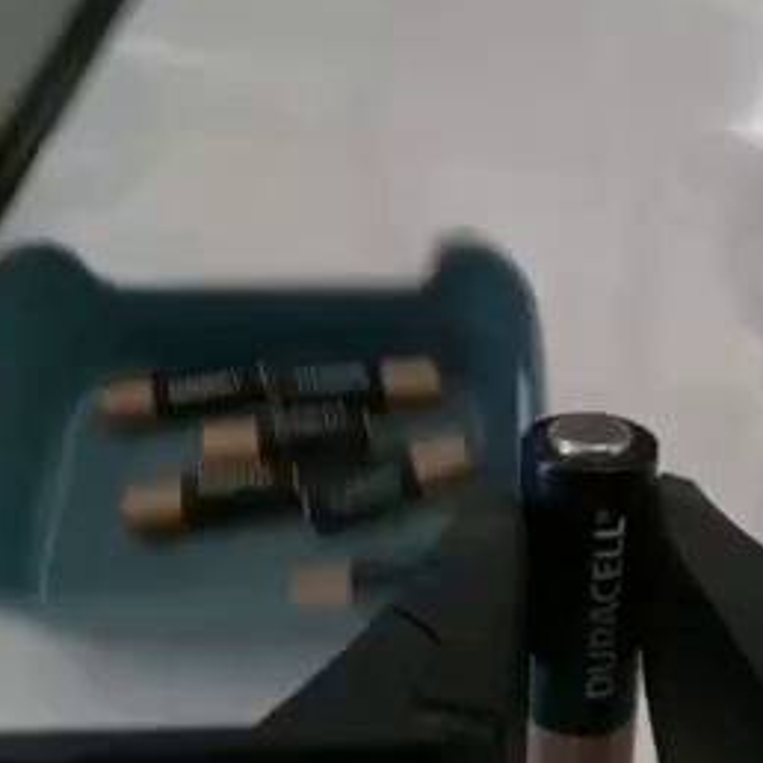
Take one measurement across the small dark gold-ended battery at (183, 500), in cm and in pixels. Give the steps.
Real size ≈ 4.8 cm
Edges: (122, 511), (291, 481)
Size in the image = √((291 − 122)² + (511 − 481)²) = 172 px
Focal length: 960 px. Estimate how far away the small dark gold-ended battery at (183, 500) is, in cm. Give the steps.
Distance = focal length × real size / size in the image = 960 × 4.8 / 172 = 26.8 cm
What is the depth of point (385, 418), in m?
0.294
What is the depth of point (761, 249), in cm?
33.2
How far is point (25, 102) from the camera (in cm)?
36.5
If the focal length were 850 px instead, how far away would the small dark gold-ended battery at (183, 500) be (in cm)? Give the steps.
Distance = focal length × real size / size in the image = 850 × 4.8 / 172 = 23.7 cm
